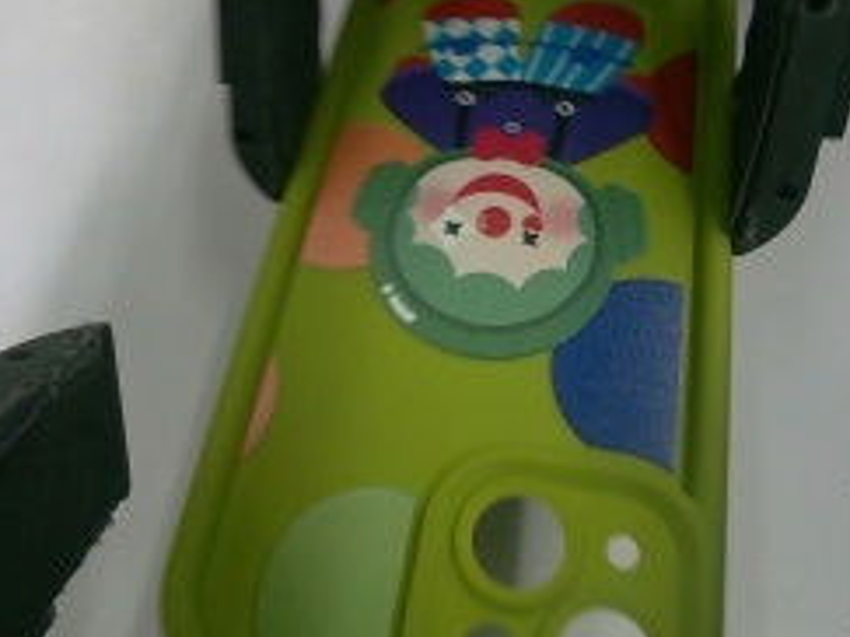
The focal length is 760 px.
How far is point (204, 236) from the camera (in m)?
0.205
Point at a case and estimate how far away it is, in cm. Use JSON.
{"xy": [473, 407], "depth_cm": 11.3}
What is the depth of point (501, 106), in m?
0.136
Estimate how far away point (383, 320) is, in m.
0.120
